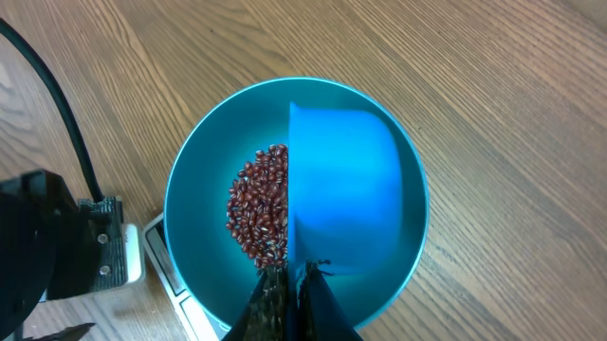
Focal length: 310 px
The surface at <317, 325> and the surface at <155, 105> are 34 centimetres apart.
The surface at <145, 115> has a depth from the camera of 34 centimetres.
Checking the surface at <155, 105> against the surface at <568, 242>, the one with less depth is the surface at <568, 242>.
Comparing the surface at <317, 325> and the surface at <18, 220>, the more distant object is the surface at <18, 220>.
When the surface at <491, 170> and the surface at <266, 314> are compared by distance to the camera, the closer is the surface at <266, 314>.
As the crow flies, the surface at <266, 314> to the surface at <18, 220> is 12 centimetres.
